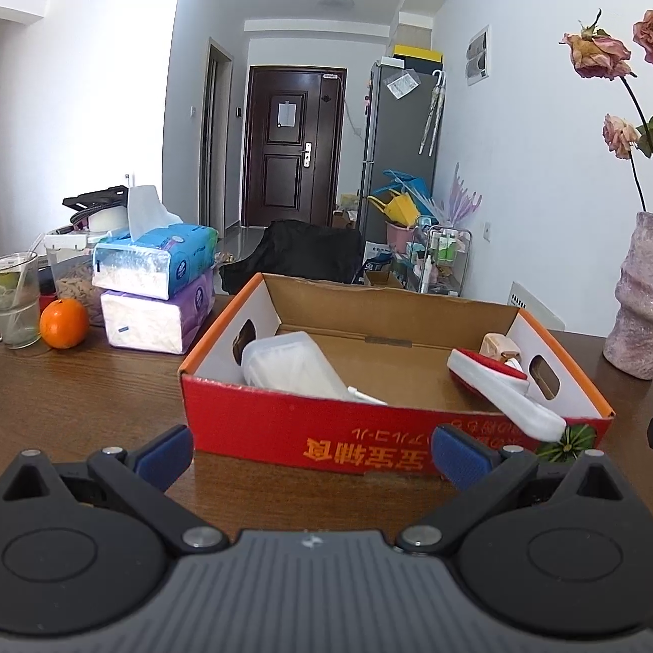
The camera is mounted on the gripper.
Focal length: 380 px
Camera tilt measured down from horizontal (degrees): 26
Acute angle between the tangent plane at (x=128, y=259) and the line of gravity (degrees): 5
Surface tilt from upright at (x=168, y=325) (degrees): 1
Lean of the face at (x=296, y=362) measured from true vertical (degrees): 65
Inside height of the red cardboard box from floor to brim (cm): 7
